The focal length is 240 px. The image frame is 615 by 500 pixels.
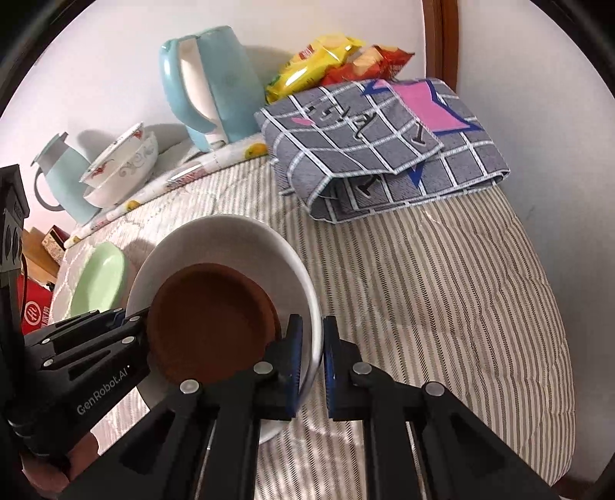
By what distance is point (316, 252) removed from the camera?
0.219 metres

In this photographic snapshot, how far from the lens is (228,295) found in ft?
0.390

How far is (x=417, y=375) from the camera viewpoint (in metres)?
0.152

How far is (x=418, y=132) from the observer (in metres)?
0.218

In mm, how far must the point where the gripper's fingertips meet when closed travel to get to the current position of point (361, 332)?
64

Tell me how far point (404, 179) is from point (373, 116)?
0.284 feet

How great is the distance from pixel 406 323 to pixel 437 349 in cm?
3.4

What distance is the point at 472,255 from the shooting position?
0.188m

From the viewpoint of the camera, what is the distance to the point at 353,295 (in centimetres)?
19.4

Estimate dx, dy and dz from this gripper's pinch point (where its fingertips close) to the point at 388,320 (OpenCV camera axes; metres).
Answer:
(0.059, 0.010, 0.049)

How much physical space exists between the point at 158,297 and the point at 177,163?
0.373 metres

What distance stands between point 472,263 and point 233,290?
20.1 cm

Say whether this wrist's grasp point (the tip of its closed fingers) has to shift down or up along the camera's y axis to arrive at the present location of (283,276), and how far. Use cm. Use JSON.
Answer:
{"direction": "up", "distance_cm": 2.9}

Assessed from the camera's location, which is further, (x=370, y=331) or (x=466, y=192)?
(x=466, y=192)

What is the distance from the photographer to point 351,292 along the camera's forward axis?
19.5 cm

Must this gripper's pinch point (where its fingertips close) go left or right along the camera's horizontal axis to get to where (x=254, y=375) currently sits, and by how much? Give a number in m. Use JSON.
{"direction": "left", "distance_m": 0.021}

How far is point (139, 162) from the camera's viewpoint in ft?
1.002

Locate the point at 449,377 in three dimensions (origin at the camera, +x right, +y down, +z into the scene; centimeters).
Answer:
(10.6, 8.9, 14.5)

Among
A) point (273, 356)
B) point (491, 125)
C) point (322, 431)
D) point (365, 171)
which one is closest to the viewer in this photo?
point (273, 356)

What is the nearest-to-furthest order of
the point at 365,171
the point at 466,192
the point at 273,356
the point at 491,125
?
the point at 273,356
the point at 365,171
the point at 466,192
the point at 491,125

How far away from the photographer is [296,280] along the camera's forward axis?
0.115 meters

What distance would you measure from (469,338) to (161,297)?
0.222 m

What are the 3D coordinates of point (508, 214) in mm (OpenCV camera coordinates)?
(225, -55, 199)

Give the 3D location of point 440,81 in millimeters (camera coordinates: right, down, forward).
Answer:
(186, -263, 232)

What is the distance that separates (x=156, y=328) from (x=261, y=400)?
0.081 m

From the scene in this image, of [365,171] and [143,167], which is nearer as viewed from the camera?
[365,171]

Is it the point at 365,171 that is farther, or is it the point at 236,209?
the point at 236,209
